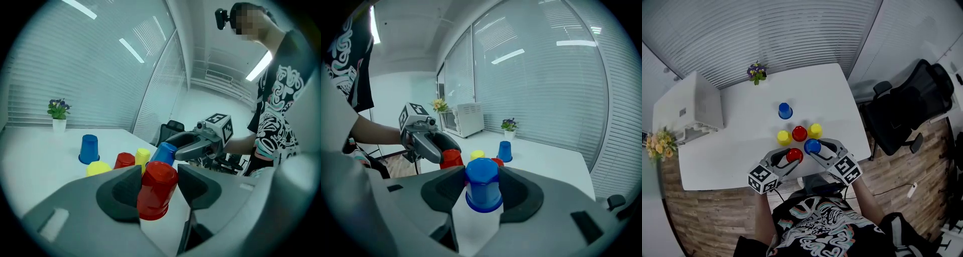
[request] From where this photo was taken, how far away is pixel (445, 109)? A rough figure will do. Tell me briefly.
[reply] 597 mm from the camera.
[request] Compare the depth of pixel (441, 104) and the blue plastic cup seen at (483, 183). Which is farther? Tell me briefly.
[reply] The farther one is pixel (441, 104).
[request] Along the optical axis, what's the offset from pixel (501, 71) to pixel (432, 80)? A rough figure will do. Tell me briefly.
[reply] by 1428 mm
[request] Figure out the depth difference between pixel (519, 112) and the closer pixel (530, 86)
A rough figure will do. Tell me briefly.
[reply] It's 105 mm deeper.
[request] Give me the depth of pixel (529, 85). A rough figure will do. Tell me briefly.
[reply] 420 mm.
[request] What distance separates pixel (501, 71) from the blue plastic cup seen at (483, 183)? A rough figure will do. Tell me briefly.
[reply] Somewhere around 724 mm.
